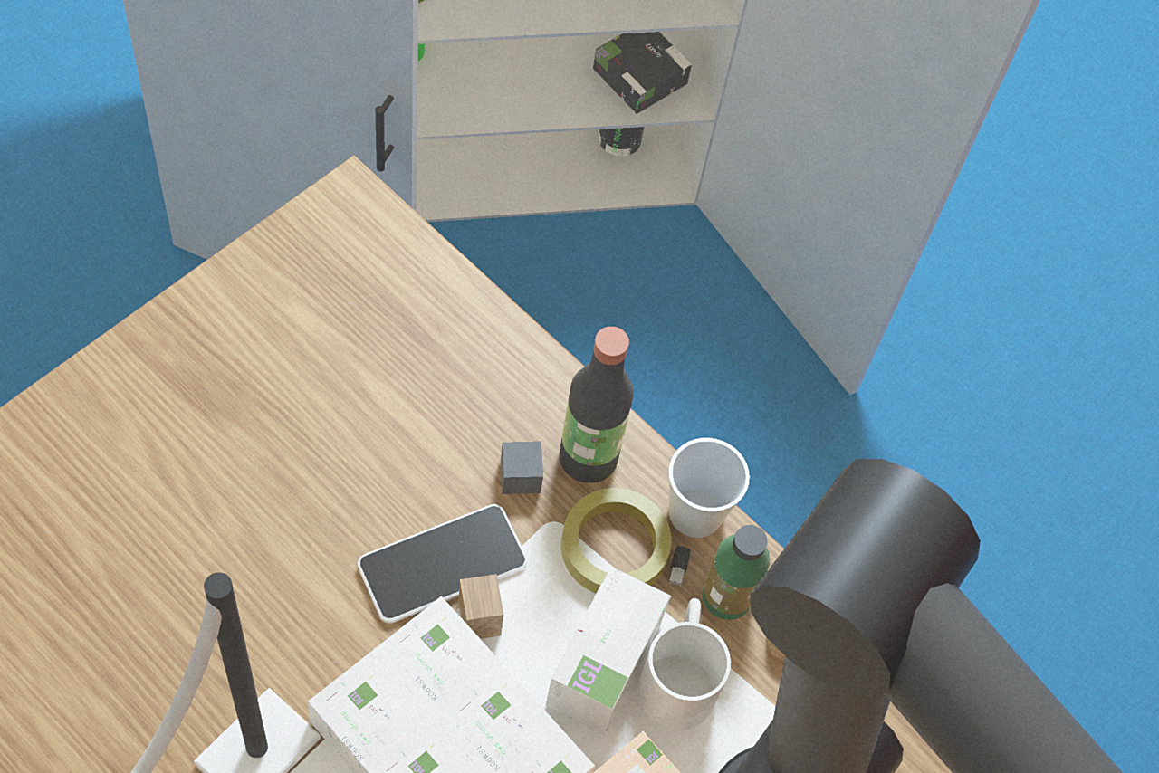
the plug at (679, 565) distance from lens: 1.72 meters
lens-to-spot at pixel (181, 129) distance: 2.43 meters
depth of the box at (607, 650): 1.60 meters
